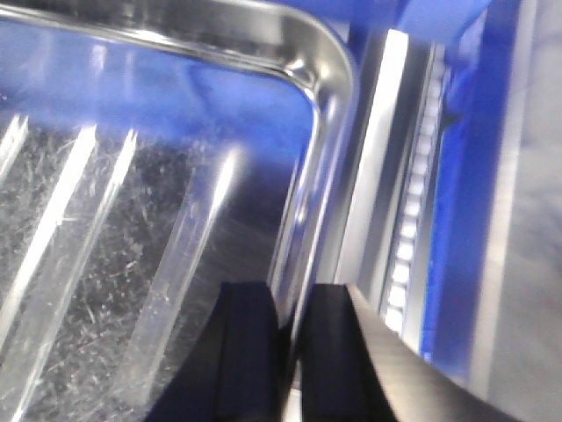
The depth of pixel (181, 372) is 3.2 in.
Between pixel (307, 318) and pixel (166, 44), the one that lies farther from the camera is pixel (166, 44).
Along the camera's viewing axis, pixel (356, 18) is 10.0 in out.
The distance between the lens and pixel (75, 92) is 9.1 in.
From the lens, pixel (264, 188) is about 8.8 in away.
